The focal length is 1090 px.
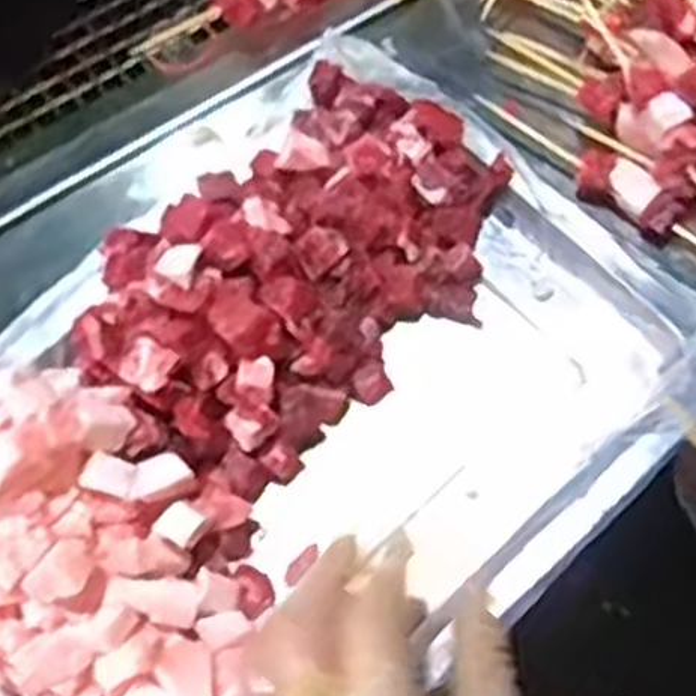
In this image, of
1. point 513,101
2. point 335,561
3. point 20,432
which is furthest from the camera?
point 513,101

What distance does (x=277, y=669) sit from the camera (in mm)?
321

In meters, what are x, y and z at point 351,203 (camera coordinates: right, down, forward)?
(0.002, -0.055, 0.430)

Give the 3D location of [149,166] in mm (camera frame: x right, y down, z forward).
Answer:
(-82, -75, 488)

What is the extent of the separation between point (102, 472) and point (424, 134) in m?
0.178

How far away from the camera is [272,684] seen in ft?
1.044

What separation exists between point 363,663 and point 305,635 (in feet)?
0.084

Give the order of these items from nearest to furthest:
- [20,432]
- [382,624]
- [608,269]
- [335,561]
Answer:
[382,624] → [335,561] → [20,432] → [608,269]

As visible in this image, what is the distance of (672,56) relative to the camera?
417 mm

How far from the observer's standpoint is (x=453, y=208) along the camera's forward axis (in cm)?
43.3

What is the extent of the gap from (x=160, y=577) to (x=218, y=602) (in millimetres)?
22

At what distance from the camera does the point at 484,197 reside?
0.438 m

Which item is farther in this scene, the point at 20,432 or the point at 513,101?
the point at 513,101

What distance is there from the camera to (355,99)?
45.1 centimetres

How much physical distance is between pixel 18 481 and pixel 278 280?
11.4 cm

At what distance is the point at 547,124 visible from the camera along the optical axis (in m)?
0.467

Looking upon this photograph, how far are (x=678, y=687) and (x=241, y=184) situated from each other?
626 mm

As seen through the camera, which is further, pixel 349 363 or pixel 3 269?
pixel 3 269

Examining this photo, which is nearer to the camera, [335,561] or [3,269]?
[335,561]

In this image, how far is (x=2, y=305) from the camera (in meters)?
0.480

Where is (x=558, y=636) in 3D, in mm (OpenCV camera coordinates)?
(178, 245, 892)

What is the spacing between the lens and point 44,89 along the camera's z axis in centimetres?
52.3

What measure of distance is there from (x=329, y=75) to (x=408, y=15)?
0.063m
